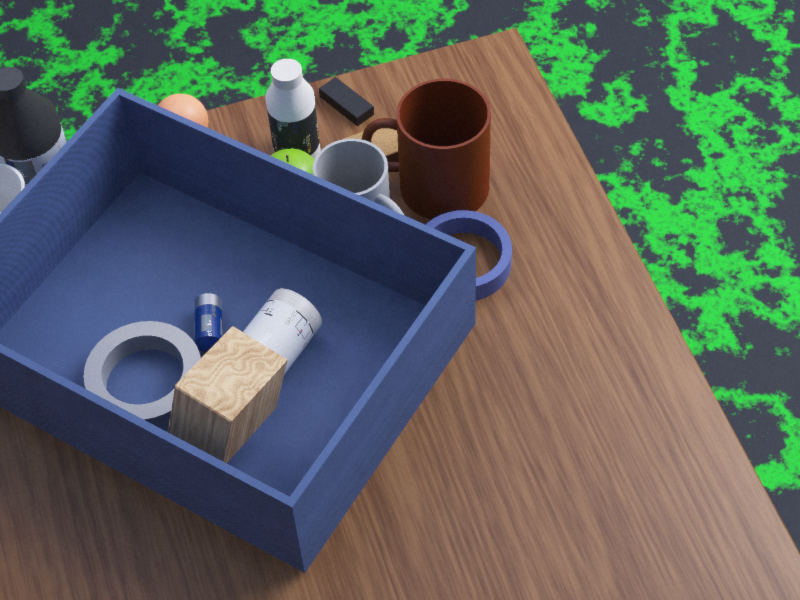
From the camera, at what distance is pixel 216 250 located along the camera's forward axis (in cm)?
155.0

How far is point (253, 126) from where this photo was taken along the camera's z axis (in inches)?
64.88

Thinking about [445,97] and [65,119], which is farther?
[65,119]

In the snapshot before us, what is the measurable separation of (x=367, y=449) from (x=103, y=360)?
273 mm

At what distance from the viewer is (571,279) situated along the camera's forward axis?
1518mm

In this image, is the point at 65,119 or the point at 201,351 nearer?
the point at 201,351

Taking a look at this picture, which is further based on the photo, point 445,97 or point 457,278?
point 445,97

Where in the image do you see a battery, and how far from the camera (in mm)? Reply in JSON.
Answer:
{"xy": [207, 320], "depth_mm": 1469}

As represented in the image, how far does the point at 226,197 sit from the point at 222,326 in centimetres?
14.0

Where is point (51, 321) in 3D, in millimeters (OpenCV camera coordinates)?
(-336, 21, 1506)

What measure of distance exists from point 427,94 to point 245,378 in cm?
37.7

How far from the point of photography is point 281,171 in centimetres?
146.1

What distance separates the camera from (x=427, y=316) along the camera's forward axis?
1.352 meters

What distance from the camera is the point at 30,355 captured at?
148.4 cm

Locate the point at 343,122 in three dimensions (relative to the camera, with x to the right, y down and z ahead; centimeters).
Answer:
(-6.0, -18.7, 164.7)

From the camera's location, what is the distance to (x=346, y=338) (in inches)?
58.38

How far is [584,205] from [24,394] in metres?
0.578

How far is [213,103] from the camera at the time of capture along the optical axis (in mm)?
2568
